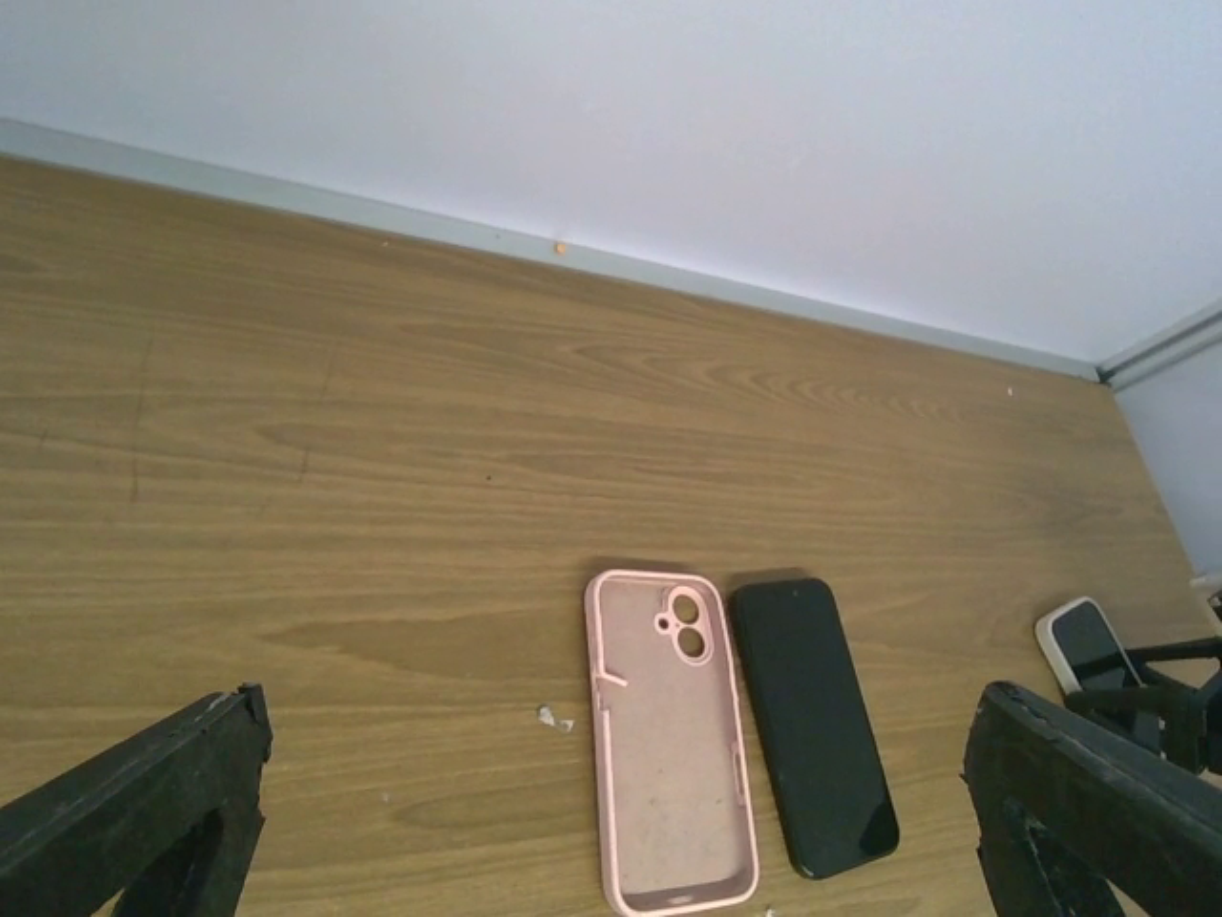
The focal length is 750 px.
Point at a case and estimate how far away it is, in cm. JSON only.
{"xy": [669, 736], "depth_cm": 35.6}
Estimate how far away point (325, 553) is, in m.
0.32
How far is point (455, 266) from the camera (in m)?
0.42
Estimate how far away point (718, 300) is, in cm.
51.0
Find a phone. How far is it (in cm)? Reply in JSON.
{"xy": [812, 723], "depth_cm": 39.1}
